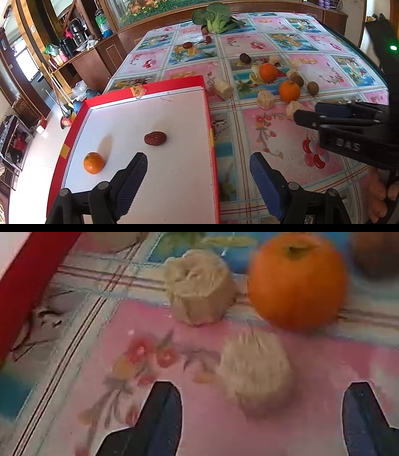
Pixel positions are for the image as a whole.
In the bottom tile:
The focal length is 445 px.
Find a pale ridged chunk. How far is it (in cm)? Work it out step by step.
Pixel: (256, 372)
Edges: (223, 387), (289, 357)
Size in pixels = sqrt((289 - 223)^2 + (387 - 357)^2) = 72 px
Physical size ≈ 2.3 cm
Distance = focal length * physical size / size in pixels = 445 * 2.3 / 72 = 14.2 cm
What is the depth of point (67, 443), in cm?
15.2
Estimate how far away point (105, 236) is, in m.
0.206
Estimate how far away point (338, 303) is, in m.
0.148
